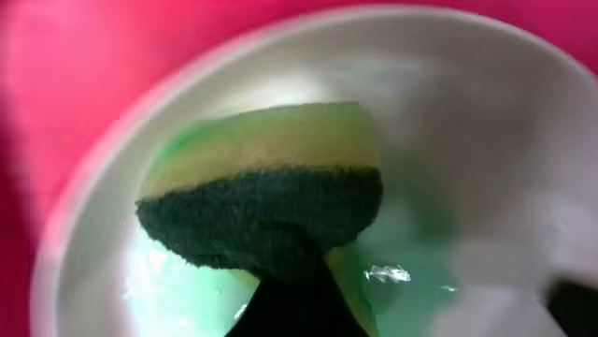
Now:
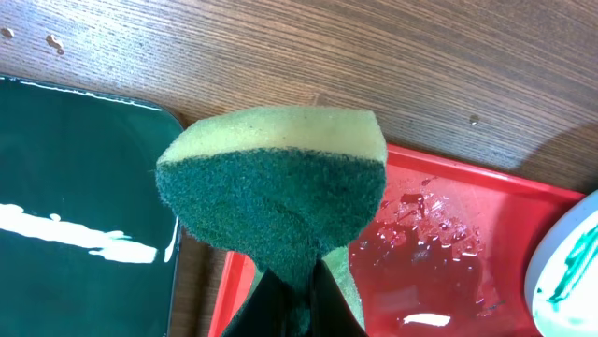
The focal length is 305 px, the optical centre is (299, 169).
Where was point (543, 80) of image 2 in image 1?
out of view
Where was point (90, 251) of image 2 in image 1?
out of view
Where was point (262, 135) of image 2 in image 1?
moved
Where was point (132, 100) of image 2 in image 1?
out of view
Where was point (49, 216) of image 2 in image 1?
out of view
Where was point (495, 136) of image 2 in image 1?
out of view
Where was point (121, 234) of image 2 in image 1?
out of view
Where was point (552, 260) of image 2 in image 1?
out of view
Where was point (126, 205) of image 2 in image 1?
out of view
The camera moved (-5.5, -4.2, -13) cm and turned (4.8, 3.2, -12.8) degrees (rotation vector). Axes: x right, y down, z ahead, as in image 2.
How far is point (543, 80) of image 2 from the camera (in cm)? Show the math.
In image 1: out of view, so can't triangulate
Depth by eye ≈ 21.4 cm
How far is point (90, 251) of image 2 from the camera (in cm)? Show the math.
In image 1: out of view, so can't triangulate
Depth by eye ≈ 20.1 cm
